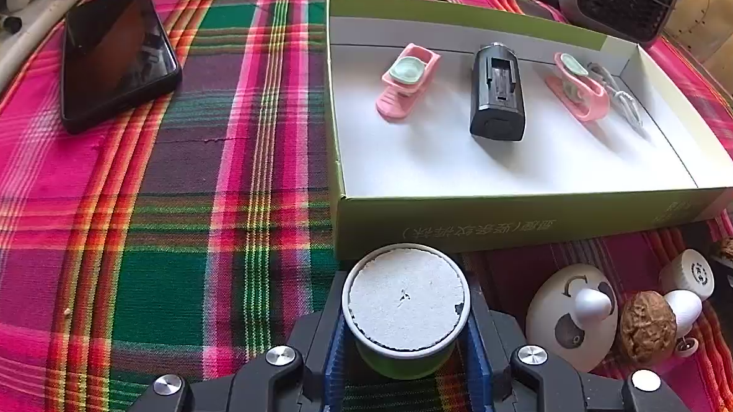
depth check: moving the walnut at (646, 322) to the pink clip at (409, 76), does it go closer to the camera or farther from it?
(A) closer
(B) farther
=> B
With respect to the plaid cloth at (168, 238), is the walnut at (646, 322) on the right or the left as seen in the photo?
(A) left
(B) right
=> B
Someone wants to drag the pink clip at (409, 76) to the plaid cloth at (168, 238). Do they drag it right or left in the picture?
(A) right
(B) left
=> B
Which direction in the image, down or up, should the pink clip at (409, 76) be moved toward the plaid cloth at (168, 238)?
(A) up
(B) down
=> B
Compared to the black phone at (119, 62), is the walnut at (646, 322) more to the left or to the right in this photo?
(A) left
(B) right
=> B
